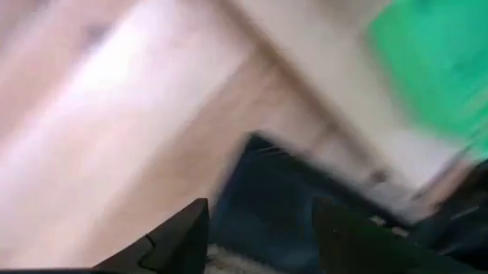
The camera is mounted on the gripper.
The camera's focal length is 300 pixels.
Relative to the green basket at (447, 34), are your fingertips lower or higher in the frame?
Lower.
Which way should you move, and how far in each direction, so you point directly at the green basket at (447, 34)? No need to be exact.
Right: 0.16 metres / up: 0.07 metres.
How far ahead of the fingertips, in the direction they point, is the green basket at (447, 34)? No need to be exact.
0.16 metres.
